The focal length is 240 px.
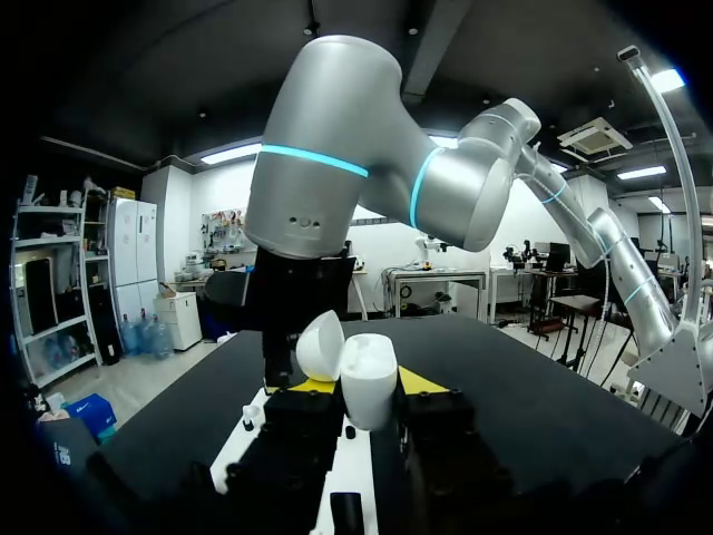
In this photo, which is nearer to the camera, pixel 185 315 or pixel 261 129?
pixel 185 315

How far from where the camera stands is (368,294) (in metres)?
3.12

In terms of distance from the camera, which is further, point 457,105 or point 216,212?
point 216,212

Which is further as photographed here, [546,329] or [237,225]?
[237,225]

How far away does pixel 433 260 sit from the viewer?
10.209ft

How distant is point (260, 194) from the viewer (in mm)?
155

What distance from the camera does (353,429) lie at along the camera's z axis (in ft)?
0.71

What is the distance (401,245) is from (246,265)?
2.12 m

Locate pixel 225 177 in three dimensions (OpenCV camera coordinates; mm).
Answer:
(-2289, -1600, 2876)

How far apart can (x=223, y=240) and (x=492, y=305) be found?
388.3 centimetres

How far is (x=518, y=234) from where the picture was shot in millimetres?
3158

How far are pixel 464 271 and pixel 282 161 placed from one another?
95.45 inches

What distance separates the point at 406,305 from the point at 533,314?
65.76 inches

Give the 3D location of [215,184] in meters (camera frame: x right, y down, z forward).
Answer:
(-2.479, -1.516, 2.870)

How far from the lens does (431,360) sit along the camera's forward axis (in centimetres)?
41.6

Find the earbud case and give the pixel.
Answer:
(367,402)

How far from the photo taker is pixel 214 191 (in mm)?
2877

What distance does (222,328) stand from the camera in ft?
7.62
